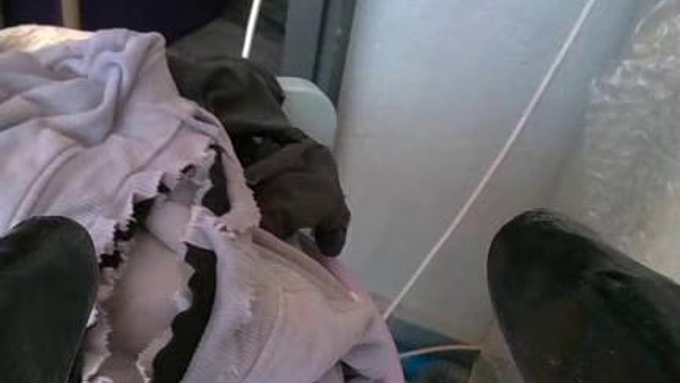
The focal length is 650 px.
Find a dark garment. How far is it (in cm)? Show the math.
Pixel: (291, 175)
Opposite edges: (216, 58), (336, 255)
Size in pixels = √((336 - 216)² + (255 - 58)²) = 231 px
True size ≈ 14.4 cm
Distance = focal length × true size / size in pixels = 650 × 14.4 / 231 = 40.5 cm
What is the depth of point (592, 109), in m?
0.31
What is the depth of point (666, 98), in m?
0.28
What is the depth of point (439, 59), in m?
0.86
